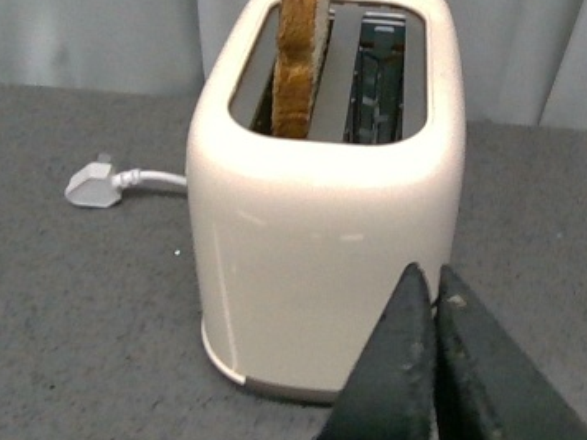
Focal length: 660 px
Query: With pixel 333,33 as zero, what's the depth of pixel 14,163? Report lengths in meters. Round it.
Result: 0.19
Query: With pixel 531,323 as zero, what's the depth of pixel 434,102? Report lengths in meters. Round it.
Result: -0.11
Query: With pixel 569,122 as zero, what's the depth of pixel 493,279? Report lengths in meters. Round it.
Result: -0.13
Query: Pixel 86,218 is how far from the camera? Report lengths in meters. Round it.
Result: 0.49
